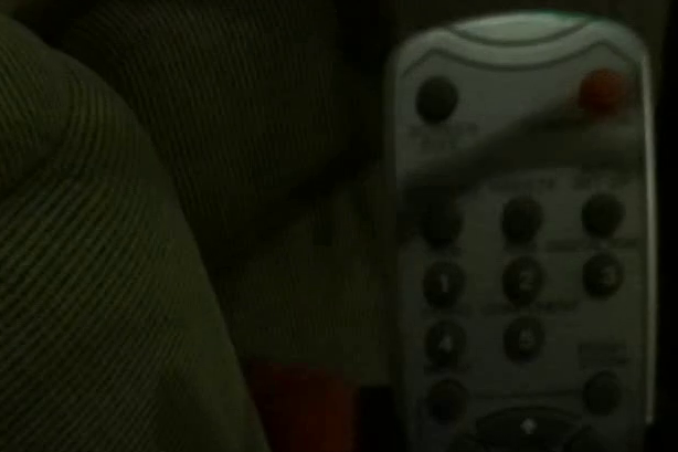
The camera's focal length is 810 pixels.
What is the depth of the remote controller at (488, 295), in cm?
14.1
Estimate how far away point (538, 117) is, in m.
0.137
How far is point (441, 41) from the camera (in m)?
0.135
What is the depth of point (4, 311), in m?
0.340
